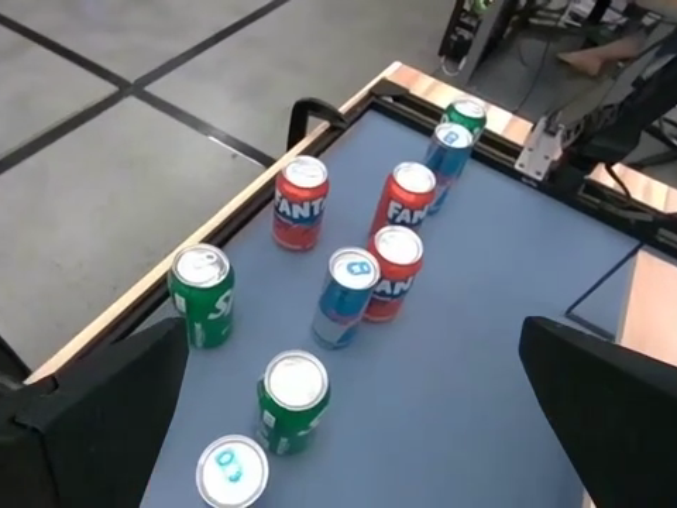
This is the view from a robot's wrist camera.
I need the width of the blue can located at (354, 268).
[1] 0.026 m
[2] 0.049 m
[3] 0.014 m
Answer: [2]
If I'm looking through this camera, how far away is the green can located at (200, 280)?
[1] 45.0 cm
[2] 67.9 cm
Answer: [1]
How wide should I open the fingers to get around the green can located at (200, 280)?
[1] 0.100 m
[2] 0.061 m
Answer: [2]
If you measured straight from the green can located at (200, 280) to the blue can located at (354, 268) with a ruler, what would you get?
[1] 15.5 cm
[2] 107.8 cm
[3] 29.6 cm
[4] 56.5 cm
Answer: [1]
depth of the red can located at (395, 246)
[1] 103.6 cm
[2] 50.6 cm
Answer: [2]
